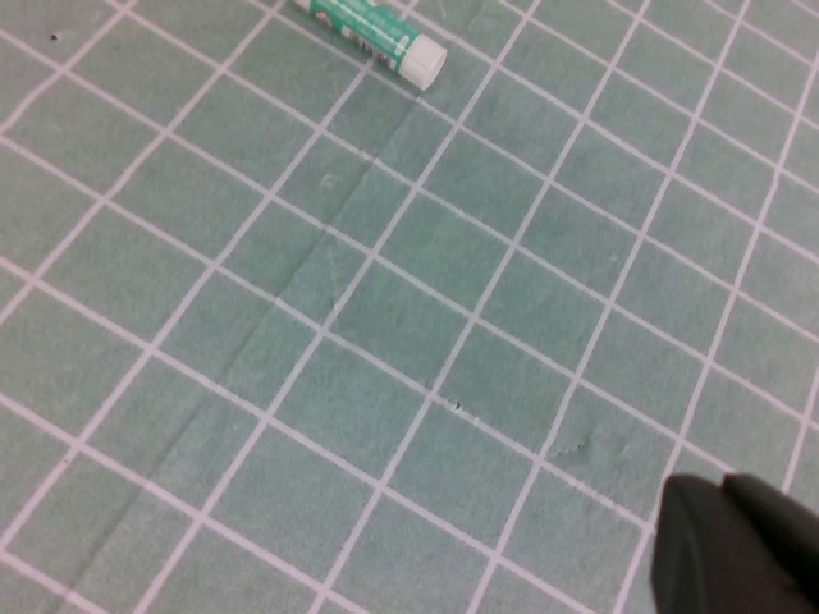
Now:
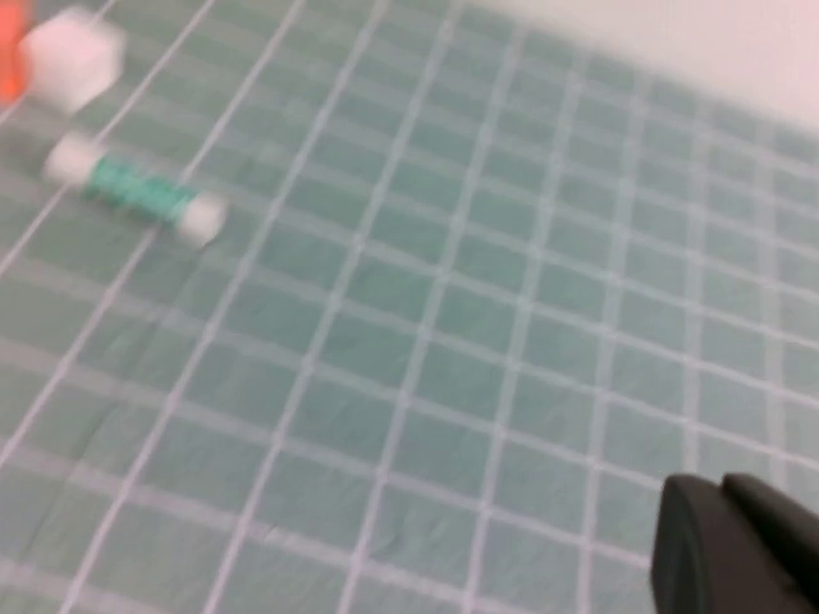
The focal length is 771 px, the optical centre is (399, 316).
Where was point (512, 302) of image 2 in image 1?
[741, 221]
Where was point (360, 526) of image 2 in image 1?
[547, 425]
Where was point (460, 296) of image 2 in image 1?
[685, 202]
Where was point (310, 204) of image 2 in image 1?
[538, 66]
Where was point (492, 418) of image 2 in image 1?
[702, 347]
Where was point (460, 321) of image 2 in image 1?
[681, 230]
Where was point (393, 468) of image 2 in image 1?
[588, 375]
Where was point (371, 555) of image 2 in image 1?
[555, 458]
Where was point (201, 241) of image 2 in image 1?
[418, 87]
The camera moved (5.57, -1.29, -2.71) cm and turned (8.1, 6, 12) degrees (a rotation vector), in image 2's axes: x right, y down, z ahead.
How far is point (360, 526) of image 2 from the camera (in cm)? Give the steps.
Same point in image 1: (547, 425)
Lens distortion: small
With the camera's turn undone = (547, 425) rotated by (-8.1, -6, -12) degrees = (499, 510)
Disparity in x = 499 - 360 = 139 px
Pixels from centre = 499 - 399 = 100 px
Depth = (focal length * move right - pixels from centre * move ahead) / disparity = (771 * 5.57 - 100 * (-2.71)) / 139 = (4294.47 - (-271)) / 139 = 4565.47 / 139 = 32.8 cm
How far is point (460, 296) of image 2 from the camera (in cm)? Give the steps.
Same point in image 1: (685, 202)
Lens distortion: small
With the camera's turn undone = (685, 202) rotated by (-8.1, -6, -12) degrees = (576, 267)
Disparity in x = 576 - 460 = 116 px
Pixels from centre = 576 - 399 = 177 px
Depth = (focal length * move right - pixels from centre * move ahead) / disparity = (771 * 5.57 - 177 * (-2.71)) / 116 = (4294.47 - (-479.67)) / 116 = 4774.14 / 116 = 41.2 cm
